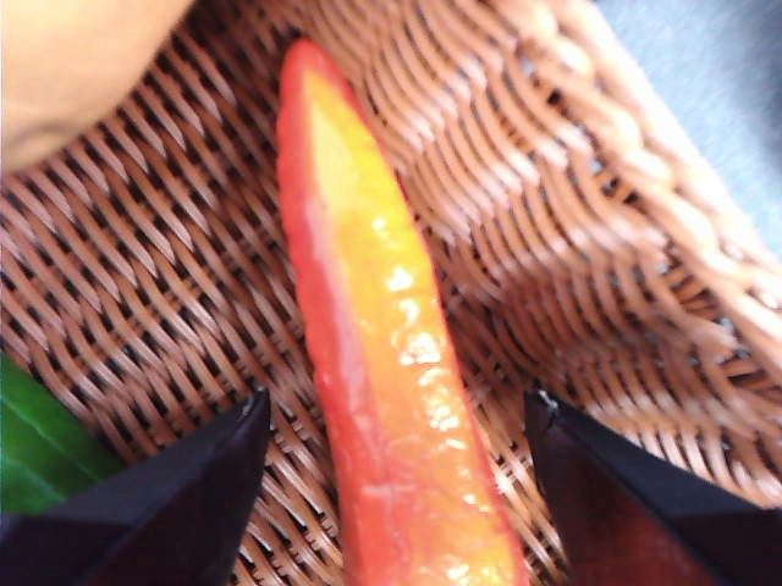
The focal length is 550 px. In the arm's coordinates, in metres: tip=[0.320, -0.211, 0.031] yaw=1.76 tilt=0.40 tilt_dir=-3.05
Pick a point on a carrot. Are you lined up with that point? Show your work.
Carrot: pixel (378, 366)
Where the gripper would land: (397, 397)
Gap right in the image ≈ -0.005 m
Gap up in the image ≈ 0.011 m
Image right, in the arm's axes = (cos(yaw), sin(yaw)) = (cos(1.76), sin(1.76)) = (-0.188, 0.982)
Image up, in the arm's axes = (-sin(yaw), cos(yaw)) = (-0.982, -0.188)
Move = gap right × image right + gap up × image up = -0.005 × (-0.188, 0.982) + 0.011 × (-0.982, -0.188) = (-0.010, -0.007) m
Goal = tip + move = (0.320, -0.211) + (-0.010, -0.007) = (0.310, -0.218) m
Length of the move = √((-0.010)² + (-0.007)²) = 0.012 m
Lined up (within 0.02 m)? 0.012 < 0.02, so yes
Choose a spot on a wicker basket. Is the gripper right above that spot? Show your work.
Wicker basket: pixel (611, 244)
Where the gripper would land: (397, 397)
Gap right in the image ≈ 0.039 m
Gap up in the image ≈ 0.035 m
Image right, in the arm's axes = (cos(yaw), sin(yaw)) = (cos(1.76), sin(1.76)) = (-0.188, 0.982)
Image up, in the arm's axes = (-sin(yaw), cos(yaw)) = (-0.982, -0.188)
Move = gap right × image right + gap up × image up = 0.039 × (-0.188, 0.982) + 0.035 × (-0.982, -0.188) = (-0.042, 0.032) m
Goal = tip + move = (0.320, -0.211) + (-0.042, 0.032) = (0.278, -0.179) m
Length of the move = √((-0.042)² + 0.032²) = 0.053 m
Lined up (within 0.02 m)? 0.053 ≥ 0.02, so no
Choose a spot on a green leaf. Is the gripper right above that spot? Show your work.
Green leaf: pixel (38, 441)
Where the gripper would land: (397, 397)
Gap right in the image ≈ -0.075 m
Gap up in the image ≈ -0.003 m
Image right, in the arm's axes = (cos(yaw), sin(yaw)) = (cos(1.76), sin(1.76)) = (-0.188, 0.982)
Image up, in the arm's axes = (-sin(yaw), cos(yaw)) = (-0.982, -0.188)
Move = gap right × image right + gap up × image up = -0.075 × (-0.188, 0.982) + (-0.003) × (-0.982, -0.188) = (0.017, -0.073) m
Goal = tip + move = (0.320, -0.211) + (0.017, -0.073) = (0.337, -0.284) m
Length of the move = √(0.017² + (-0.073)²) = 0.075 m
Lined up (within 0.02 m)? 0.075 ≥ 0.02, so no
